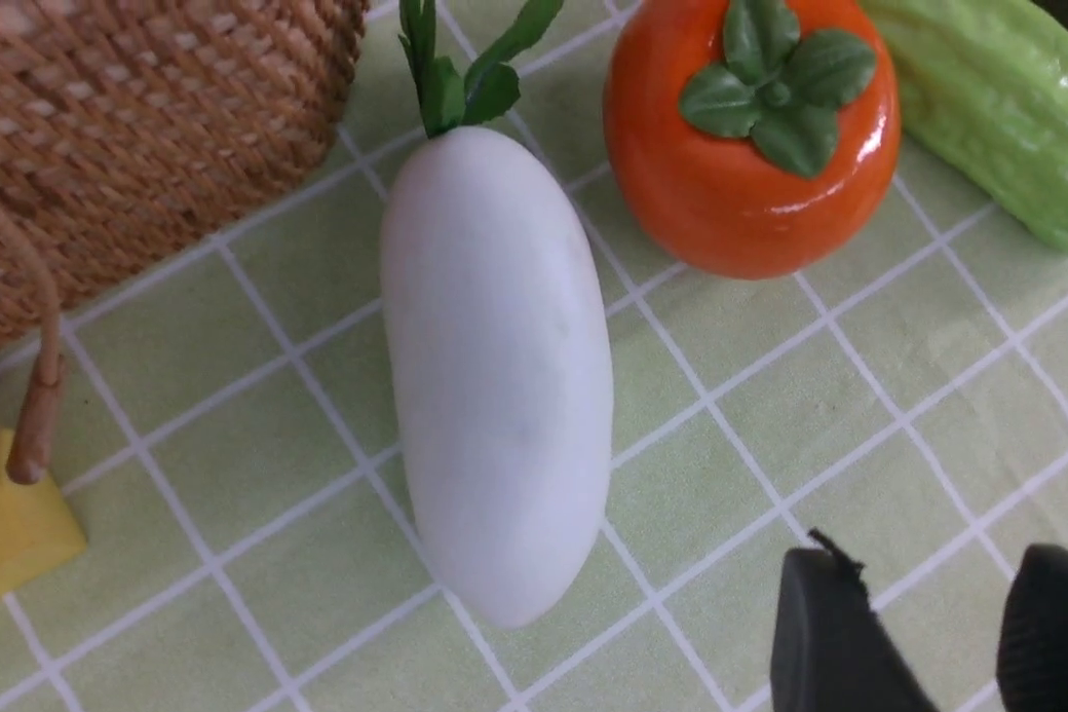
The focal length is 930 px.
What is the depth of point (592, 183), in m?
0.301
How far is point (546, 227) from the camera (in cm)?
23.1
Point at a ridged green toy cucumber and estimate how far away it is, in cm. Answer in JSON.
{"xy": [1021, 109], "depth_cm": 27.5}
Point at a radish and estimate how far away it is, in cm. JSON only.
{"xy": [496, 330], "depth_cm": 22.4}
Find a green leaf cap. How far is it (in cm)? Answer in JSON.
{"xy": [770, 94], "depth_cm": 24.4}
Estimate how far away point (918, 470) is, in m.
0.293
